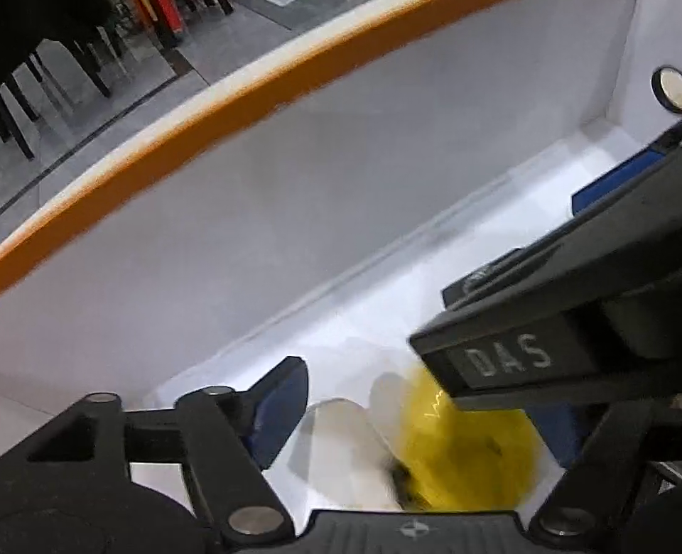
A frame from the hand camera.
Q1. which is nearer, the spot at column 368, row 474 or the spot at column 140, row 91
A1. the spot at column 368, row 474

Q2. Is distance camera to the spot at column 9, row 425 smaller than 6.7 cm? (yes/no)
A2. no

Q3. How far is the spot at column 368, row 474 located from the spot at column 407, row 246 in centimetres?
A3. 10.4 cm

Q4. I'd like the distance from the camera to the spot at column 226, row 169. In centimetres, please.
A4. 14.9 cm

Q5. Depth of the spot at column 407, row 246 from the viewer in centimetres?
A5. 22.9 cm

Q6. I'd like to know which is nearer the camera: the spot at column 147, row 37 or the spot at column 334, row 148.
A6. the spot at column 334, row 148

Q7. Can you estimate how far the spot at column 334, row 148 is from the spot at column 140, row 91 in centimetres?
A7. 177.5 cm

